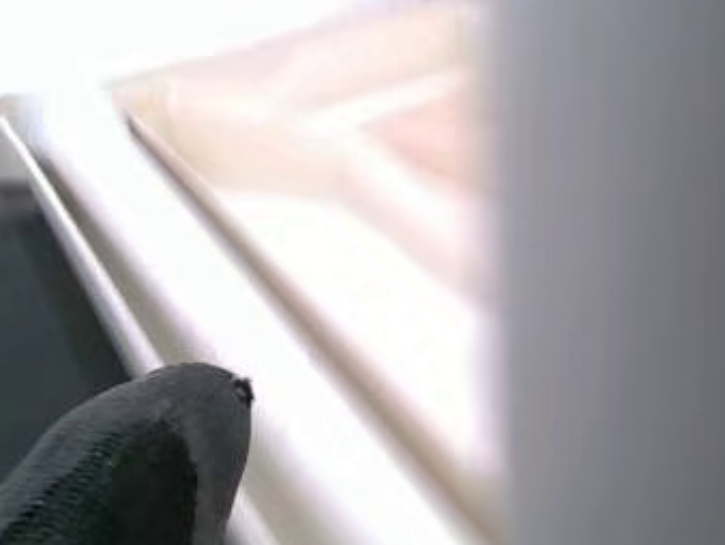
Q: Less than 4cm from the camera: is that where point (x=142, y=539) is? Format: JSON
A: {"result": false}
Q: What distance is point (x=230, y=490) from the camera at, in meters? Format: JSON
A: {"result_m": 0.103}
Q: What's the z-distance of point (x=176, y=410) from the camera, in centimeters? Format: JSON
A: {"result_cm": 8.7}
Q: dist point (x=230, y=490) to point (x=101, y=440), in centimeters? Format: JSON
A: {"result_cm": 2.8}
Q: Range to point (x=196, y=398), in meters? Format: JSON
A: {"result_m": 0.092}
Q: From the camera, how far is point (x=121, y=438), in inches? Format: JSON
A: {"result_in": 3.1}
